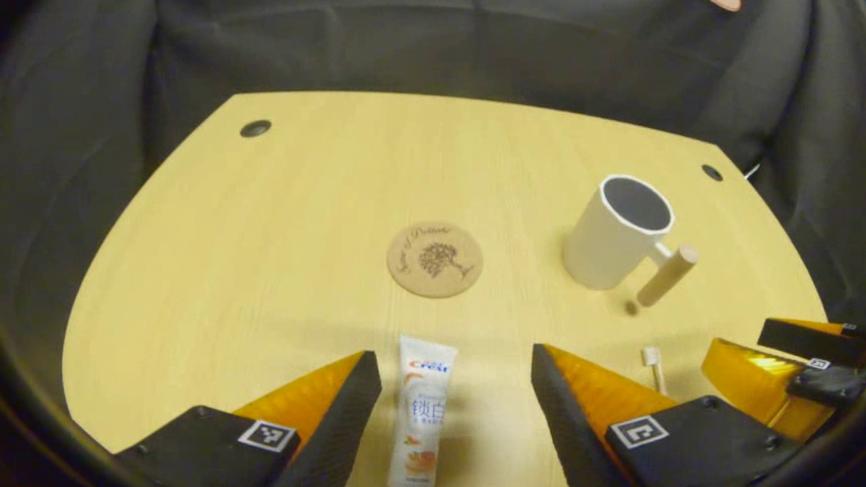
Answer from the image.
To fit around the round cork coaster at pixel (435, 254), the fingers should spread 9.8 cm.
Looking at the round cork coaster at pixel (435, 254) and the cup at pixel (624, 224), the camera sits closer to the cup.
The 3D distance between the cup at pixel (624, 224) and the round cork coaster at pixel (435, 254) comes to 18.7 cm.
